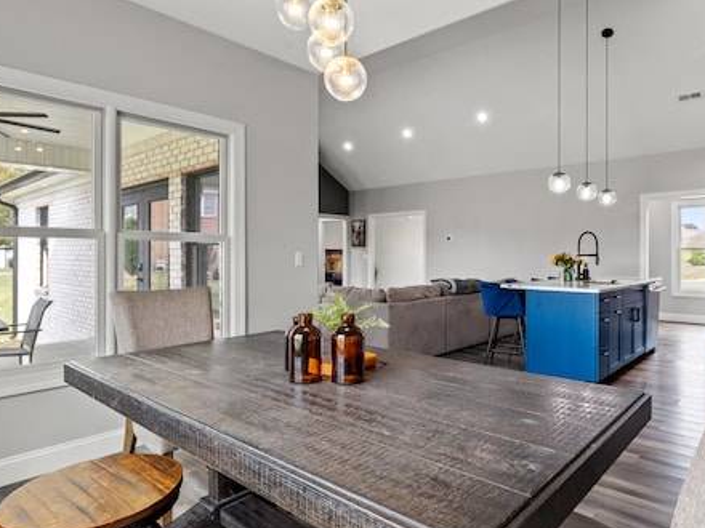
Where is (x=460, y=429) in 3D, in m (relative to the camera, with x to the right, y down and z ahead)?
(0.25, 0.38, 1.07)

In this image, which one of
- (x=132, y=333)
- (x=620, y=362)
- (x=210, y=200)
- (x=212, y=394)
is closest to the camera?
(x=212, y=394)

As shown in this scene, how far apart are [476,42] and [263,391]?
6251 mm

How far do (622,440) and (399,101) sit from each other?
7.56 m

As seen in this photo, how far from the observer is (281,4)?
6.16ft

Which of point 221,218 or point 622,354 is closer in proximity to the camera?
point 221,218

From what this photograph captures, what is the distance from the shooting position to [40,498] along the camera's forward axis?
1248mm

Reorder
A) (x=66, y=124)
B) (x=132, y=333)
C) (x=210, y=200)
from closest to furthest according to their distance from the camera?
(x=132, y=333)
(x=66, y=124)
(x=210, y=200)

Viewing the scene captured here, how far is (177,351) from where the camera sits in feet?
6.74

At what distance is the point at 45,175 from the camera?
280 centimetres

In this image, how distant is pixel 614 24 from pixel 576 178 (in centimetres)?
276

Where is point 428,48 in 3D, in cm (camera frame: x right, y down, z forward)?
(106, -296, 645)

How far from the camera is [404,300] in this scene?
16.3 feet

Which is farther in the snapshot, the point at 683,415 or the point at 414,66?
the point at 414,66

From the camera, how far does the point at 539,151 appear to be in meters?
7.73

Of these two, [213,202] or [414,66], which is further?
[414,66]

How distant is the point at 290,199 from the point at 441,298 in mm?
2354

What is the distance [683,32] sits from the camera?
520 cm

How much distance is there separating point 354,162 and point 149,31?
23.4ft

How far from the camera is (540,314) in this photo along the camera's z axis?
14.2 ft

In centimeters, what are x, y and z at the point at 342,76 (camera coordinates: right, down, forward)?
(-4, -73, 184)

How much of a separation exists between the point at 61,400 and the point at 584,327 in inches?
151

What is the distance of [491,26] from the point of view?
569 cm
